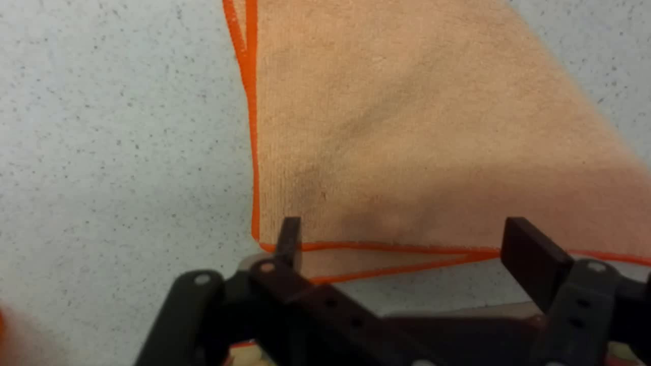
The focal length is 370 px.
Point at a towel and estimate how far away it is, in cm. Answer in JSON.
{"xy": [430, 132], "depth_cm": 20.8}
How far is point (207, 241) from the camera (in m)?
0.229
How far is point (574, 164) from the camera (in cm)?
21.5
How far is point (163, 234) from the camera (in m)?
0.227
